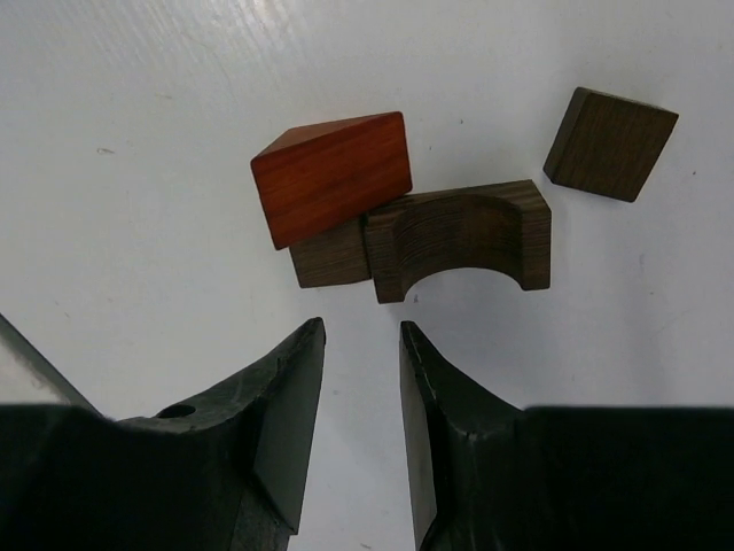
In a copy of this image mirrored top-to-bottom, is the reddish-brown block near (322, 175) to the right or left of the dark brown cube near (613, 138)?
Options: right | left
left

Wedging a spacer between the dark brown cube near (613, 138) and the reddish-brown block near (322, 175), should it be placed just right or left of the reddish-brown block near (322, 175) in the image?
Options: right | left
right

